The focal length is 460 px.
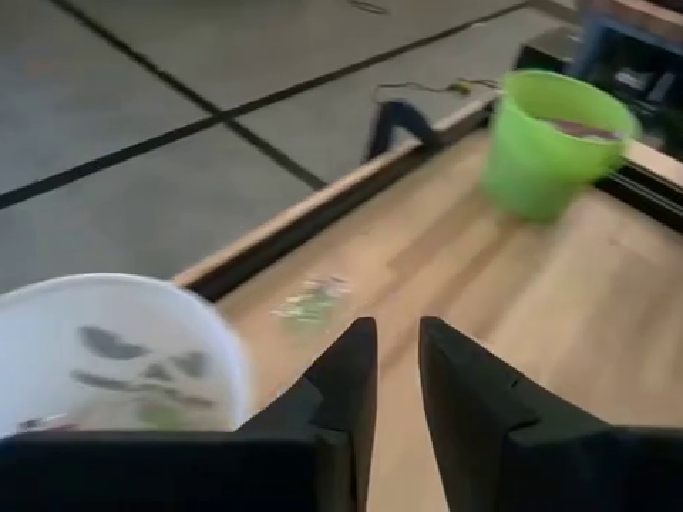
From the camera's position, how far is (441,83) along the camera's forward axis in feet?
9.105

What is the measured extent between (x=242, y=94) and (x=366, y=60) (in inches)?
35.73

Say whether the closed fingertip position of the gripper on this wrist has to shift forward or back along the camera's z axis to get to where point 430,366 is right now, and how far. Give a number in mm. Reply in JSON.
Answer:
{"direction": "back", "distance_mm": 17}

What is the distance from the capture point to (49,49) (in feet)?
7.726

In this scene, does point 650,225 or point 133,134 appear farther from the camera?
point 133,134

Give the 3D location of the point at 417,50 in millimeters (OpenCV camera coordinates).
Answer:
(509, -1370, 3053)

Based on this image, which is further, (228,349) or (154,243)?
(154,243)

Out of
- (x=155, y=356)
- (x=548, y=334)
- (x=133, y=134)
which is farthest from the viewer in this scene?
(x=133, y=134)

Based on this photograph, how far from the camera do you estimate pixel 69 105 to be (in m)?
2.040

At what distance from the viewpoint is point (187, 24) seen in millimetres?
2786

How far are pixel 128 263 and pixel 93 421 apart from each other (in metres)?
1.300

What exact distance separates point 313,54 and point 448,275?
263.4 cm

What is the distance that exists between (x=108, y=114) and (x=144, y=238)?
80.3 centimetres

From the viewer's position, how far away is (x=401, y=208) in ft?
1.640

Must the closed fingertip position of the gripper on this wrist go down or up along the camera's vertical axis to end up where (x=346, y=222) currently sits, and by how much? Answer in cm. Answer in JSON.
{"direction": "up", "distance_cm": 5.4}

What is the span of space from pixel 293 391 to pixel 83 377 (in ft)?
0.868

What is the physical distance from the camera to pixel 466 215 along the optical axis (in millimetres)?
506

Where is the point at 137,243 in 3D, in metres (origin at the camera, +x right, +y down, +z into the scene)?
(-0.670, -0.040, 1.541)

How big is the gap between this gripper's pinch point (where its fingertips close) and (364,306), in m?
0.294

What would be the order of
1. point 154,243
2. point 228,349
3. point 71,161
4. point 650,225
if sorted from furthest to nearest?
point 71,161 → point 154,243 → point 650,225 → point 228,349

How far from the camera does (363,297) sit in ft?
1.338

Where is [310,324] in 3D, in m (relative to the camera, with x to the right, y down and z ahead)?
(-0.025, 0.057, 0.379)

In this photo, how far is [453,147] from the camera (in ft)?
1.969

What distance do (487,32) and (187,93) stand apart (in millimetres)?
2430

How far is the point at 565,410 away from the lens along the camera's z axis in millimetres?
62

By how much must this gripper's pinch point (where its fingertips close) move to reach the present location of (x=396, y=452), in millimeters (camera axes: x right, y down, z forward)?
(24, 117, 208)

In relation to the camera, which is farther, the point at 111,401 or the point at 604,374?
the point at 604,374
